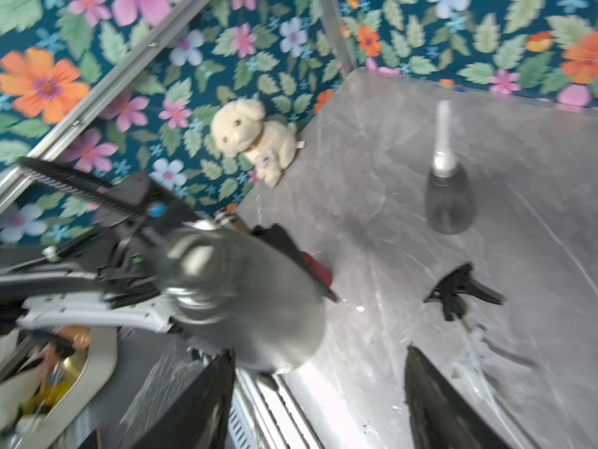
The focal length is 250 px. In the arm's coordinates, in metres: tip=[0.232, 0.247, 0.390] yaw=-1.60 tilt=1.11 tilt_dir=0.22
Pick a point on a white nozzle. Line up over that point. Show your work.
White nozzle: pixel (445, 159)
Going straight down, the gripper lands at: (422, 390)
Offset right in the image ≈ 0.100 m
Offset up in the image ≈ 0.240 m
Image right, in the arm's axes = (cos(yaw), sin(yaw)) = (cos(-1.60), sin(-1.60)) = (-0.029, -1.000)
Image up, in the arm's axes = (-sin(yaw), cos(yaw)) = (1.000, -0.029)
Move = offset right × image right + offset up × image up = 0.100 × (-0.029, -1.000) + 0.240 × (1.000, -0.029) = (0.237, -0.107) m
New position = tip + move = (0.232, 0.247) + (0.237, -0.107) = (0.469, 0.140) m
Length of the move = √(0.237² + (-0.107)²) = 0.260 m
Already lined up (within 0.02 m)? 0.260 ≥ 0.02, so no
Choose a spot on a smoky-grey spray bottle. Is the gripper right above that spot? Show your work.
Smoky-grey spray bottle: pixel (450, 204)
Going straight down, the gripper lands at: (422, 390)
Offset right in the image ≈ 0.100 m
Offset up in the image ≈ 0.230 m
Image right, in the arm's axes = (cos(yaw), sin(yaw)) = (cos(-1.60), sin(-1.60)) = (-0.029, -1.000)
Image up, in the arm's axes = (-sin(yaw), cos(yaw)) = (1.000, -0.029)
Move = offset right × image right + offset up × image up = 0.100 × (-0.029, -1.000) + 0.230 × (1.000, -0.029) = (0.227, -0.107) m
New position = tip + move = (0.232, 0.247) + (0.227, -0.107) = (0.459, 0.140) m
Length of the move = √(0.227² + (-0.107)²) = 0.251 m
Lined up (within 0.02 m)? 0.251 ≥ 0.02, so no
